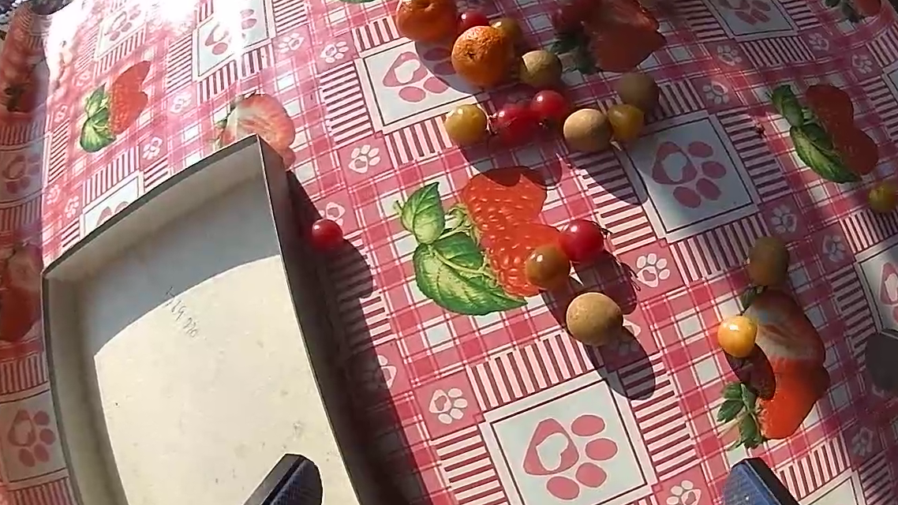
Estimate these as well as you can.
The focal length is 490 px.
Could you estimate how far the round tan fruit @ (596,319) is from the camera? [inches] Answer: Approximately 8.9 in.
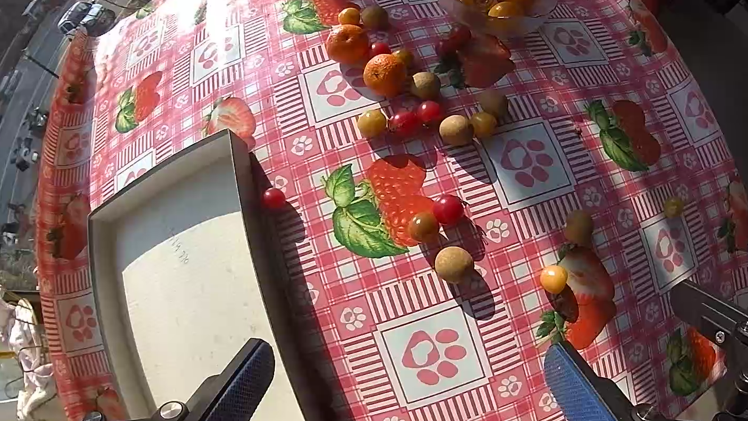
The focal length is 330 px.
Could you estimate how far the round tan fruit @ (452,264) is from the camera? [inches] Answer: Approximately 8.6 in.
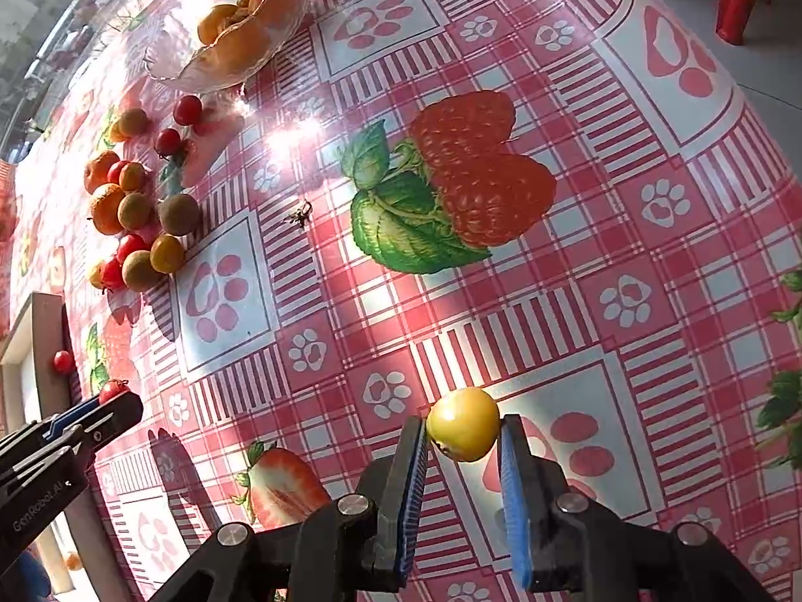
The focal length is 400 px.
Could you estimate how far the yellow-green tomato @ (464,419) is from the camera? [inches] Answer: Approximately 4.3 in.
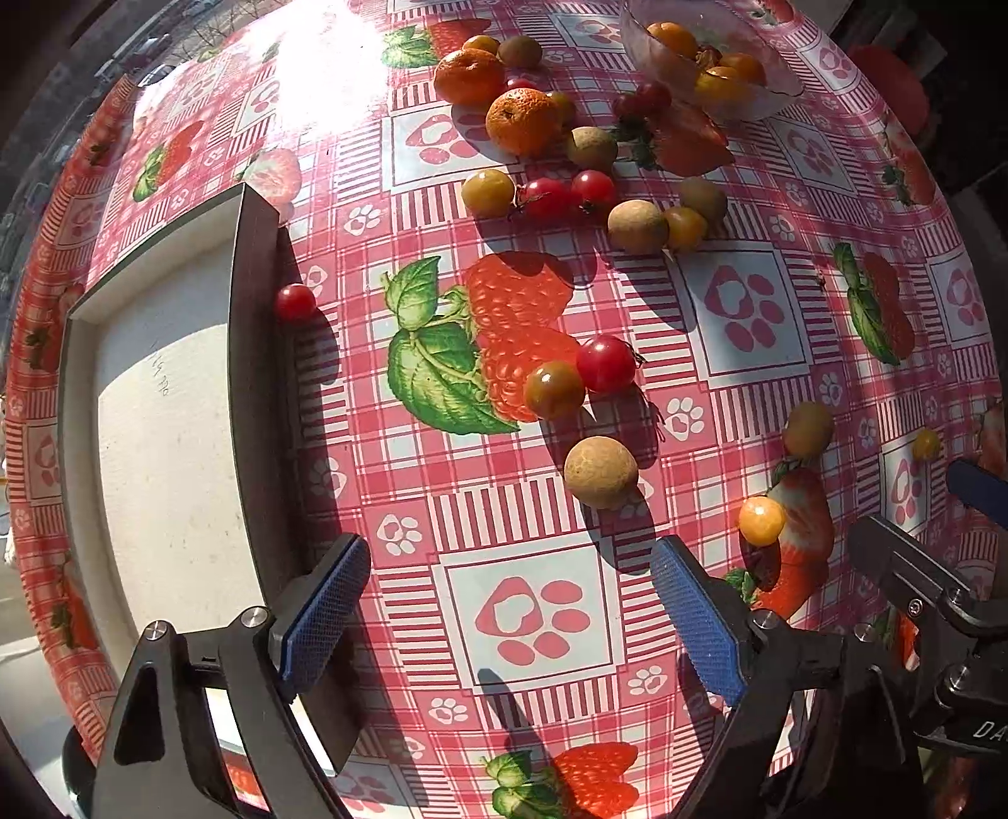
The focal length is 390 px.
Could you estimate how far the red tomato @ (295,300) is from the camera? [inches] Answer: Approximately 5.6 in.
